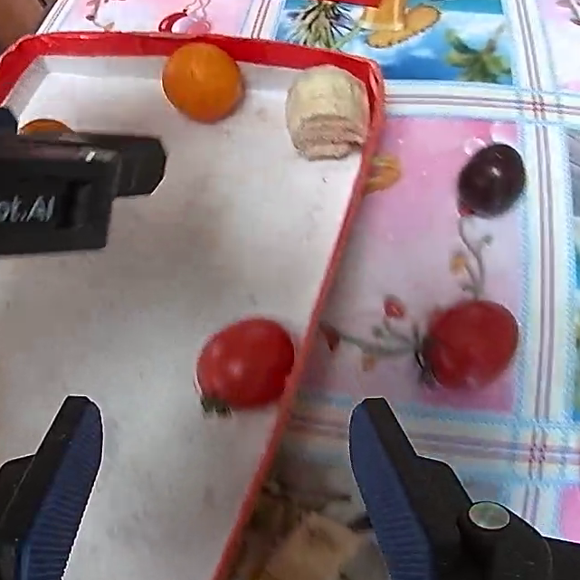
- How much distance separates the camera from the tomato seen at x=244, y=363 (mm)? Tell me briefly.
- The estimated depth of the tomato seen at x=244, y=363 from the camera is 176 millimetres.
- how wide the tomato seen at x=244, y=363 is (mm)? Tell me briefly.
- The tomato seen at x=244, y=363 is approximately 33 millimetres in width.
